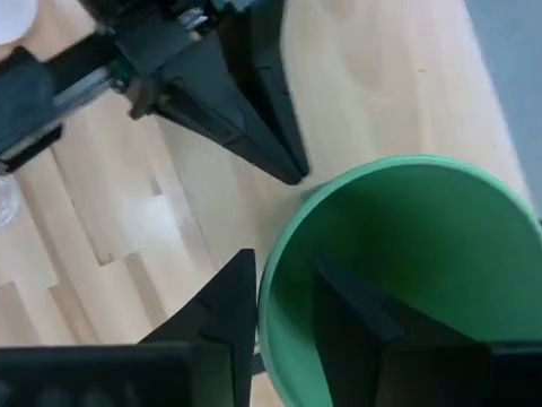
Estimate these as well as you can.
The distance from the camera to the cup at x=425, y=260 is 15 centimeters.
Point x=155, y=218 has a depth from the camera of 37 centimeters.
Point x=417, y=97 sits 23 centimeters from the camera.
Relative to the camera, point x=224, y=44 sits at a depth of 16 centimeters.
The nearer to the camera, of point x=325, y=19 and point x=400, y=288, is point x=400, y=288.
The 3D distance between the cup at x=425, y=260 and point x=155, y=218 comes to 28 centimeters.
